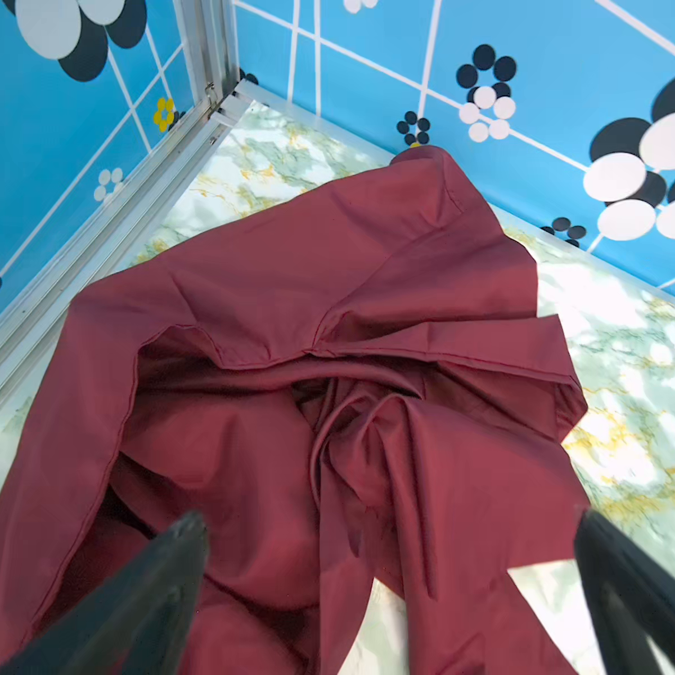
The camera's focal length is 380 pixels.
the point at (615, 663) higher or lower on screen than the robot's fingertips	Lower
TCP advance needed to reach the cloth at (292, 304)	17cm
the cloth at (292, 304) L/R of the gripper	Left
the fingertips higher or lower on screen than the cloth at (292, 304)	Lower
